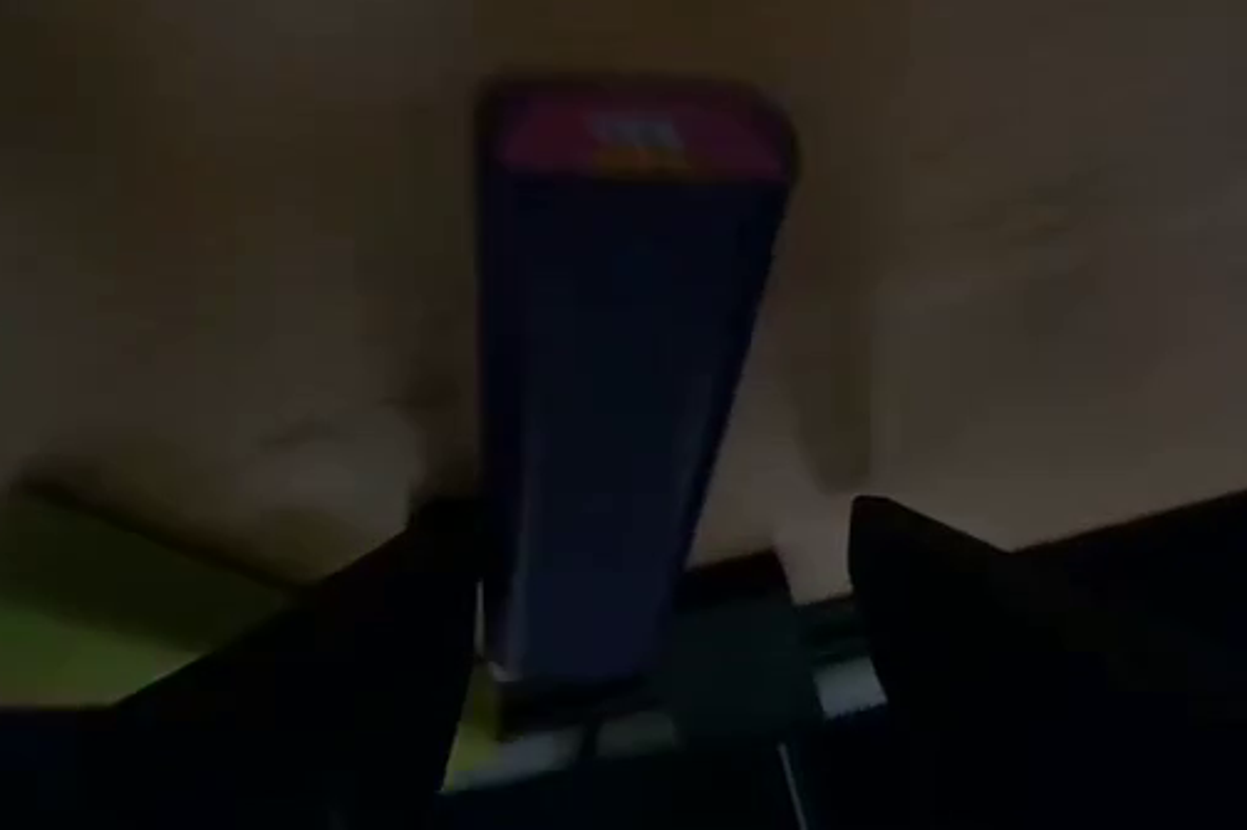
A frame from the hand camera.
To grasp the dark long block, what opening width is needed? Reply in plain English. The physical width of the dark long block comes out to 0.025 m.
